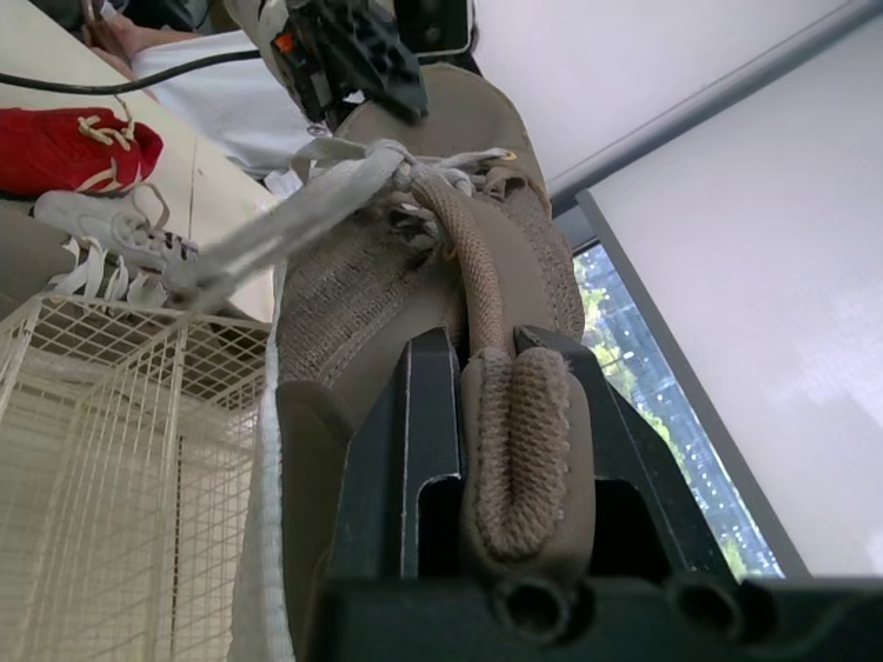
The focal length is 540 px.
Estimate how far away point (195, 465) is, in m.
0.411
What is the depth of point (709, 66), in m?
0.970
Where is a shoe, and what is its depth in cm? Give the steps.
Location: (84, 151)
Opposite edges: (79, 107), (82, 192)
Apparent size = √((82 - 79)² + (192 - 107)²) = 85 px
Actual size ≈ 6.8 cm
Distance from the camera = focal length · actual size / apparent size = 540 · 6.8 / 85 = 43.2 cm
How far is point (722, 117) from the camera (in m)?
0.960
